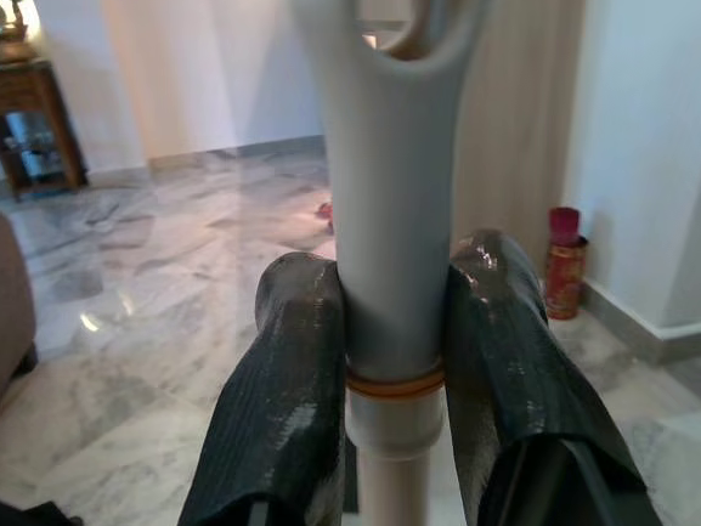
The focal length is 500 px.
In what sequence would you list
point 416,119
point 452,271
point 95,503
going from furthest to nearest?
point 95,503 > point 452,271 > point 416,119

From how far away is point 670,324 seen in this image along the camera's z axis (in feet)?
3.818

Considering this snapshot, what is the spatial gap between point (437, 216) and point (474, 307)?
0.015 meters

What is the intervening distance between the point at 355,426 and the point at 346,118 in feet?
0.210

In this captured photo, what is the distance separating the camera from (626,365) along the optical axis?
121.8 cm

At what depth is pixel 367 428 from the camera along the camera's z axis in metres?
0.101

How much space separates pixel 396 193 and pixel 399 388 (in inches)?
1.55

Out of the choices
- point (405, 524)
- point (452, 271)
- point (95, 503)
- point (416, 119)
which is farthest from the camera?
point (95, 503)

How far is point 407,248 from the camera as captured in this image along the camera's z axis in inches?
3.07

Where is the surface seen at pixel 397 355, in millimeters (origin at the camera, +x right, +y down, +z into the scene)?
(9, 16, 89)

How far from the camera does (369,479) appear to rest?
0.115 m

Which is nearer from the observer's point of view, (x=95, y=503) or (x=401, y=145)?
(x=401, y=145)

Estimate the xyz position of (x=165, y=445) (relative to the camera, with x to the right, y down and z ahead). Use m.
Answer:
(-0.414, 0.409, 1.133)

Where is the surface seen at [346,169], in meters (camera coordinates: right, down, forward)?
(0.000, -0.014, 0.074)

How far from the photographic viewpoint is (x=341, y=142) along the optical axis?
0.072 meters

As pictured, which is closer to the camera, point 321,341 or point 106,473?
point 321,341

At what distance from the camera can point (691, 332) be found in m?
1.160

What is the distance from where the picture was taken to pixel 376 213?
0.075 m

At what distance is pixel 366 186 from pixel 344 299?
0.074 feet

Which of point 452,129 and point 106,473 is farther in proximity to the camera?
point 106,473

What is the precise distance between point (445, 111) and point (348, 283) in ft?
0.107

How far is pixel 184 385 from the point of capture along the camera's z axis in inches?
51.28

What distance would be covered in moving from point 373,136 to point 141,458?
1.222 meters
